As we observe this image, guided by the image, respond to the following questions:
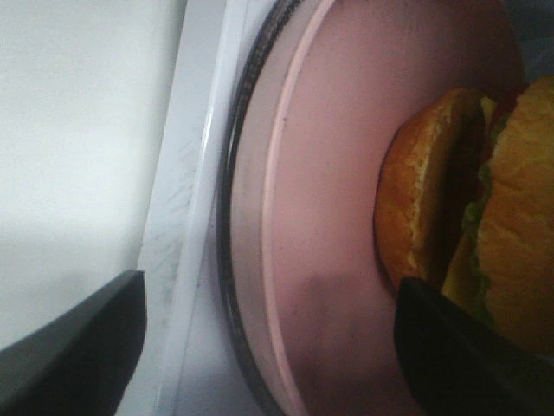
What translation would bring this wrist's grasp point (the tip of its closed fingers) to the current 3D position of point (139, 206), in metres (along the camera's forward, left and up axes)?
(0.051, 0.055, 0.026)

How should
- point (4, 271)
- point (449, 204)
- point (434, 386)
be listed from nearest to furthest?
point (434, 386) → point (4, 271) → point (449, 204)

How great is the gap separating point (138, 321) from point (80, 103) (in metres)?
0.088

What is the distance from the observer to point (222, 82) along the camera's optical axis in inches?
5.52

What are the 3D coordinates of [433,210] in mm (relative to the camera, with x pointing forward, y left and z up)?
(185, -66, -7)

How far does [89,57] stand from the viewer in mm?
159

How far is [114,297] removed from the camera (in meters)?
0.096

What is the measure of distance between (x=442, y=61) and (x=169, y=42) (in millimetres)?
126

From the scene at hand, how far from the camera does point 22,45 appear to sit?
145 millimetres

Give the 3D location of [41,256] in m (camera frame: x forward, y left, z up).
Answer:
(0.150, 0.081, -0.022)

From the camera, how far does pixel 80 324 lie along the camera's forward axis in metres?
0.085

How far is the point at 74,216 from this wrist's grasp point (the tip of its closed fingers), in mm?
85

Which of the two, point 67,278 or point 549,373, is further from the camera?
point 67,278

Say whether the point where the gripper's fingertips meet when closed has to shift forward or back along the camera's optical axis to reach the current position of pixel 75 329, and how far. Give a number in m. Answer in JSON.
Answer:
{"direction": "back", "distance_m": 0.038}

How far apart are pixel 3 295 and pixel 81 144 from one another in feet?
0.186

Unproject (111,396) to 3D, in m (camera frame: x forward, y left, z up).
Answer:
(0.096, 0.036, -0.045)

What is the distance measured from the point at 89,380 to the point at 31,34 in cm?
11.9

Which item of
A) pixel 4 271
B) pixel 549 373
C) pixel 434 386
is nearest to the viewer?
pixel 549 373

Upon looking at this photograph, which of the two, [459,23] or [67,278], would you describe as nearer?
[67,278]

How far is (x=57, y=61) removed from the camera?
15.2cm

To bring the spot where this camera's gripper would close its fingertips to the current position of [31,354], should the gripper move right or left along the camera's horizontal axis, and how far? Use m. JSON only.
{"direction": "left", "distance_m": 0.042}

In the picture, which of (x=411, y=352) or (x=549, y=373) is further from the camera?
(x=411, y=352)

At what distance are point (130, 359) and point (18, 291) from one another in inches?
2.52

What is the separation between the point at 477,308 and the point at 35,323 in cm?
15.5

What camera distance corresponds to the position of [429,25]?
0.645ft

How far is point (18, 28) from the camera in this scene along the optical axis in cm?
14.4

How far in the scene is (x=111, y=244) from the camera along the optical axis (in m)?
0.165
